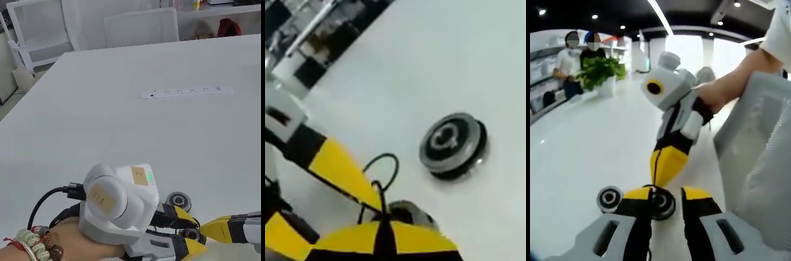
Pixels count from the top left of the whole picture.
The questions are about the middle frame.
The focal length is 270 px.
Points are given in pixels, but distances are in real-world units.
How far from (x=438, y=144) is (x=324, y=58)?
13.808 feet

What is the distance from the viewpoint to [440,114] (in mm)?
215

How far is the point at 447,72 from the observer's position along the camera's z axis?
0.249 m

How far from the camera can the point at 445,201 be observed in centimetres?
15.6

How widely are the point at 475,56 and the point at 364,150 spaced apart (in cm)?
13.6

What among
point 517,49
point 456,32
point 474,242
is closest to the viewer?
point 474,242

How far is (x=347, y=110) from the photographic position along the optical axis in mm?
358

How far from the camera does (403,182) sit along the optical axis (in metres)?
0.192

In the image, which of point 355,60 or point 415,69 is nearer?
point 415,69

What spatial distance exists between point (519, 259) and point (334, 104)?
0.359 m

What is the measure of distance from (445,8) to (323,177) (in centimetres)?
33.0

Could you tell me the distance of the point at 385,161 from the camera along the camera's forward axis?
22.2 cm

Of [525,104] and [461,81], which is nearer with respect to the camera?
[525,104]

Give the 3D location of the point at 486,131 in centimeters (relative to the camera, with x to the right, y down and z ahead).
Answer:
(5.9, 0.2, 16.8)

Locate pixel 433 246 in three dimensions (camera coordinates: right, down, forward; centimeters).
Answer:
(1.3, 4.0, 8.7)

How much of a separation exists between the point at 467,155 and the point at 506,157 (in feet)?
0.075

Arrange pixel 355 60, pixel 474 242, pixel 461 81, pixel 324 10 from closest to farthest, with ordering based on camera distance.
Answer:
1. pixel 474 242
2. pixel 461 81
3. pixel 355 60
4. pixel 324 10

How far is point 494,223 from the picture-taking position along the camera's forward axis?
125 millimetres

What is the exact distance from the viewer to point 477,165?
6.17 inches

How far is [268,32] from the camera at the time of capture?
3.276 meters

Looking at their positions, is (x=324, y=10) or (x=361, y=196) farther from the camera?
(x=324, y=10)

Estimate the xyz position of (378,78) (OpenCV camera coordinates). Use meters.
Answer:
(-0.023, -0.069, 0.359)

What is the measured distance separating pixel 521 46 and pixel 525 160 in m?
0.107
